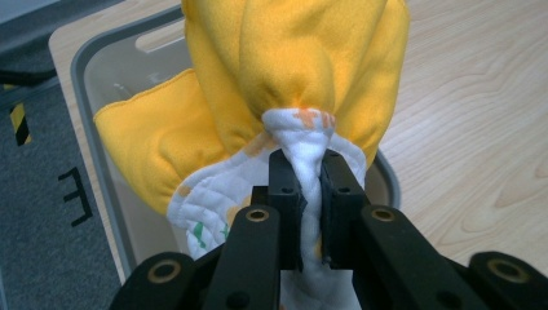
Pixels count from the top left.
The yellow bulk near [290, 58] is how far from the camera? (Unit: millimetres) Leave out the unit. 82
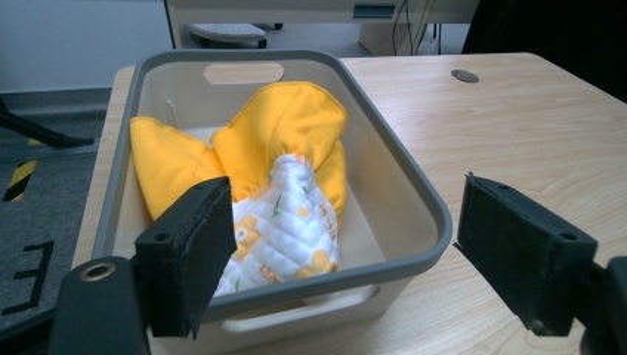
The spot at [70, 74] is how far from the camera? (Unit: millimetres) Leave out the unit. 1273
